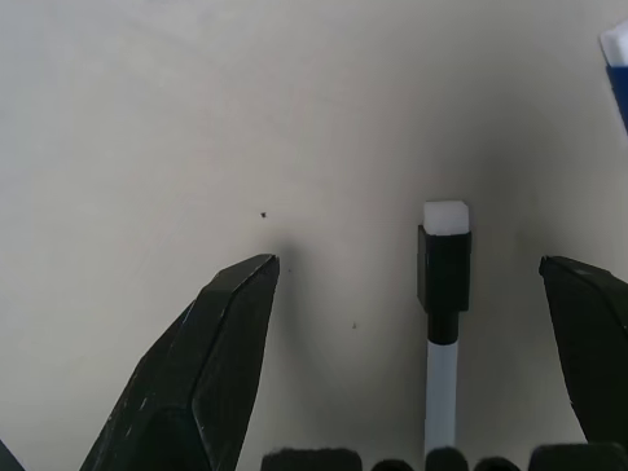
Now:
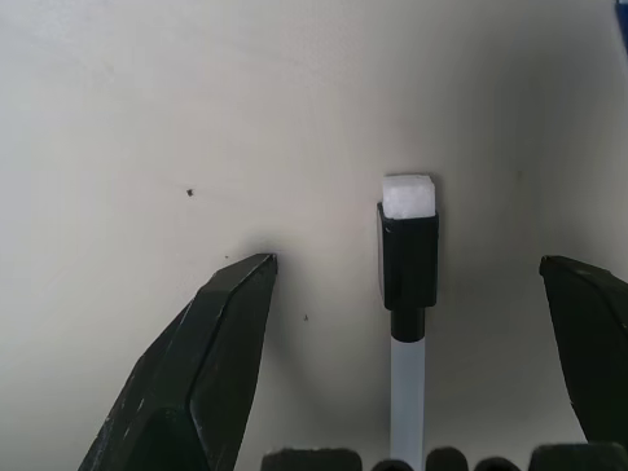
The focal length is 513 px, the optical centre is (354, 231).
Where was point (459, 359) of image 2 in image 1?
[484, 362]
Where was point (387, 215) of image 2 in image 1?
[429, 233]
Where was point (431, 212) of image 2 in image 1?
[465, 230]
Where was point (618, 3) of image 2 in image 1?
[608, 66]
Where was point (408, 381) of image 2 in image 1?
[441, 380]
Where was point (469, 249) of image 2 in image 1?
[493, 263]
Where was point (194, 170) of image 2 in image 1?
[271, 195]
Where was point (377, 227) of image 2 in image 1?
[418, 244]
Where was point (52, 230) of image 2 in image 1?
[149, 245]
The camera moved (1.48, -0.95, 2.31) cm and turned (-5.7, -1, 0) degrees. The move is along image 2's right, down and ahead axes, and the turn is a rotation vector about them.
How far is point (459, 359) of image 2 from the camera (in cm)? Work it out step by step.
Match in image 1: (484, 362)
Lens distortion: small
Corrected for the turn = (484, 362) rotated by (5.7, 1, 0) degrees = (491, 309)
Shift in y = 309 - 359 = -50 px
Pixels from centre = 309 - 231 = 78 px
Depth = (focal length * move down - pixels from centre * move ahead) / shift = (513 * (-0.95) - 78 * 2.31) / (-50) = (-487.35 - 180.18) / (-50) = -667.53 / (-50) = 13.4 cm
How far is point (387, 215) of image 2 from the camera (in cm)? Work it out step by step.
Match in image 1: (429, 233)
Lens distortion: small
Corrected for the turn = (429, 233) rotated by (5.7, 1, 0) degrees = (439, 182)
Shift in x = 439 - 387 = 52 px
Pixels from centre = 439 - 354 = 85 px
Depth = (focal length * move right - pixels from centre * move ahead) / shift = (513 * 1.48 - 85 * 2.31) / 52 = (759.24 - 196.35) / 52 = 562.89 / 52 = 10.8 cm
